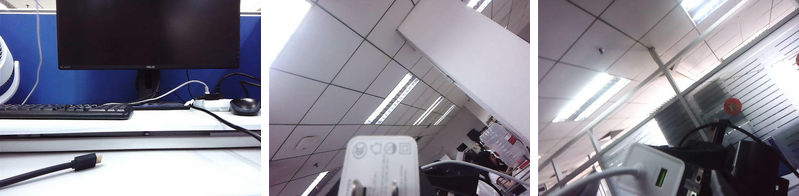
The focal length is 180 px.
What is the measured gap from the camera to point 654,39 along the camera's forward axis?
206.4 cm

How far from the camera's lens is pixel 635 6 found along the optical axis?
61.88 inches

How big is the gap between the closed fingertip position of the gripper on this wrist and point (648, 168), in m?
0.035

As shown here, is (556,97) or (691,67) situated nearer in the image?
(556,97)

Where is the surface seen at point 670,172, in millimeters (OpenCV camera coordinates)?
(-1, 52, 129)

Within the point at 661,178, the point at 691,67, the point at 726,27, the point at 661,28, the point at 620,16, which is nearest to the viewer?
the point at 661,178

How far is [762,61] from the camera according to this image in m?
1.741

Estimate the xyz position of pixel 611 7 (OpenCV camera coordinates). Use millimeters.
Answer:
(-474, -716, 1461)

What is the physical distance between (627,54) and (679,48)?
0.759 m

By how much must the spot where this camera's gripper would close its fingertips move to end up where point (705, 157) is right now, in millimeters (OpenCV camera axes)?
(44, 24, 100)

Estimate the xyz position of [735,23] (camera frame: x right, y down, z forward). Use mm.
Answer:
(902, -1071, 2646)

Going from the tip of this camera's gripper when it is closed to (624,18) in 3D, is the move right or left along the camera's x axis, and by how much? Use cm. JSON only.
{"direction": "left", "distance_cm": 40.2}

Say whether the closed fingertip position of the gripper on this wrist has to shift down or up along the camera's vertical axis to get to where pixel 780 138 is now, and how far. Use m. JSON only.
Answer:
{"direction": "down", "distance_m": 0.305}

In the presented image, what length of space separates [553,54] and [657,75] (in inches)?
39.94

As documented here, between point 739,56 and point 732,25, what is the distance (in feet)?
3.460

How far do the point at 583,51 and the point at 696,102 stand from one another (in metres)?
1.194

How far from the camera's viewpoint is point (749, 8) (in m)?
2.499

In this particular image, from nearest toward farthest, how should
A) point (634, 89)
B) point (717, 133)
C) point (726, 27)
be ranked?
1. point (717, 133)
2. point (634, 89)
3. point (726, 27)

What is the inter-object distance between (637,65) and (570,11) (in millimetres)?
1066

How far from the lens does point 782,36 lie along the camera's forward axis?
66.77 inches

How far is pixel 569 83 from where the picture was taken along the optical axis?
6.507ft

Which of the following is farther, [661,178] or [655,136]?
[655,136]

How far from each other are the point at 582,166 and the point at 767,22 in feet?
11.854

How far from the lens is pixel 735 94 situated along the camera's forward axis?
5.925 feet

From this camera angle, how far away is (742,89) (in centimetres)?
178.5

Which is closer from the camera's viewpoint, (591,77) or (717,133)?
(717,133)

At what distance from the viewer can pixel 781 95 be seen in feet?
5.393
